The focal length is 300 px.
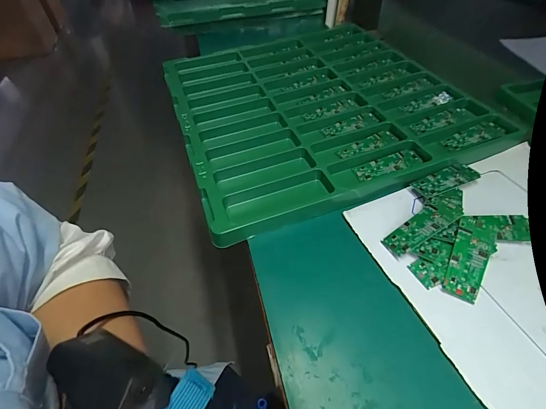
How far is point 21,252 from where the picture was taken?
0.20m

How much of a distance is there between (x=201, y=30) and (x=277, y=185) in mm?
478

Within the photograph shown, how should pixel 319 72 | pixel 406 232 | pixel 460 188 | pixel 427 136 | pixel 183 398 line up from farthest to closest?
pixel 319 72
pixel 427 136
pixel 460 188
pixel 406 232
pixel 183 398

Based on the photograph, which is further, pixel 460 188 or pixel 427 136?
pixel 427 136

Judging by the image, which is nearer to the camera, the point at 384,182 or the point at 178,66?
the point at 384,182

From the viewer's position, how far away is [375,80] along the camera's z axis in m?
0.46

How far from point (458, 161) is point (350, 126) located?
0.13 meters

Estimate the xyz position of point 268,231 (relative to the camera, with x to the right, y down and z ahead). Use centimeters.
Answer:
(-0.4, 2.7, 29.6)

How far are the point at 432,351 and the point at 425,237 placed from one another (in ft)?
0.30

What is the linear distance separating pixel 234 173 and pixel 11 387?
25.1cm

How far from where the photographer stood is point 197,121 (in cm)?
41.9

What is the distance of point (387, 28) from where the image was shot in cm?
60.8

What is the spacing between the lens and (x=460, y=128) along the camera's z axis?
364mm

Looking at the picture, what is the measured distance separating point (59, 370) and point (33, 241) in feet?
0.33

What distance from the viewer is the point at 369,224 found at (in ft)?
0.96

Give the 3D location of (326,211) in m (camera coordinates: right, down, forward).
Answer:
(0.054, 0.008, 0.310)

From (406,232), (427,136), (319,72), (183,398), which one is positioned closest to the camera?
(183,398)

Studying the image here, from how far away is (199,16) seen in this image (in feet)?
2.01

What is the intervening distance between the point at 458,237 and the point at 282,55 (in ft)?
1.36

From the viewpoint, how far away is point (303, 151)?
13.97 inches

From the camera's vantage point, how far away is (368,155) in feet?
1.12

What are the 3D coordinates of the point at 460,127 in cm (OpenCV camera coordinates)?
(22.4, -9.2, 36.4)

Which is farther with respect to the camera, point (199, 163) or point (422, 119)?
point (422, 119)
